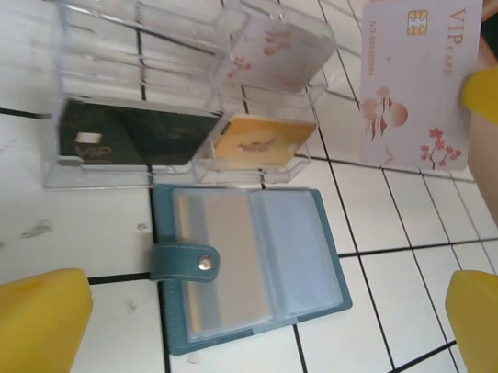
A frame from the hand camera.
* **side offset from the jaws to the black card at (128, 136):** 8.2 cm to the left
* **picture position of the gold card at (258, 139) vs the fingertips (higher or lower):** Higher
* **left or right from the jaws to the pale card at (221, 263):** Left
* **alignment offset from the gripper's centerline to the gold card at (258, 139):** 0.6 cm to the left / 4.0 cm down
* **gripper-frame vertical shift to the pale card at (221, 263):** 9.9 cm down
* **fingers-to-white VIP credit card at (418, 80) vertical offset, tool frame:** 2.5 cm up
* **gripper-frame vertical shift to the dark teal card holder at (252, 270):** 11.2 cm down
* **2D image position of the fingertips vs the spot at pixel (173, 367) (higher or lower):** Higher
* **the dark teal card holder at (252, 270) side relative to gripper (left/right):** Left
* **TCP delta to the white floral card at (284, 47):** 1.2 cm to the right / 2.5 cm up / 20.4 cm forward
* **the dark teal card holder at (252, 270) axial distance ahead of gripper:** 12.1 cm
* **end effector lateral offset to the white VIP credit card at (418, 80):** 7.5 cm to the right
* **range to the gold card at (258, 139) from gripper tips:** 18.9 cm
